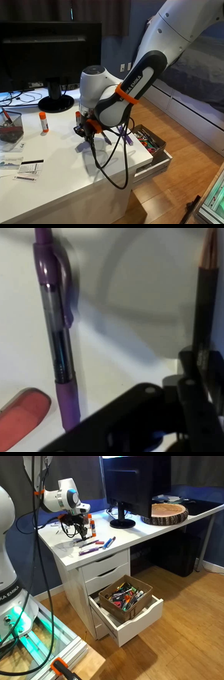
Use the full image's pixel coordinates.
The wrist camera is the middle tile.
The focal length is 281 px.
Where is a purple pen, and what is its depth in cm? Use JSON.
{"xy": [57, 331], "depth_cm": 15.9}
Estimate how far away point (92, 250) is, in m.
0.15
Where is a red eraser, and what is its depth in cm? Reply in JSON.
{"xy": [15, 419], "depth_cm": 18.6}
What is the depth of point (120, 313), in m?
0.17
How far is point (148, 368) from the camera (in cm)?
18.4
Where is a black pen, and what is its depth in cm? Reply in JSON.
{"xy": [206, 304], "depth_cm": 15.4}
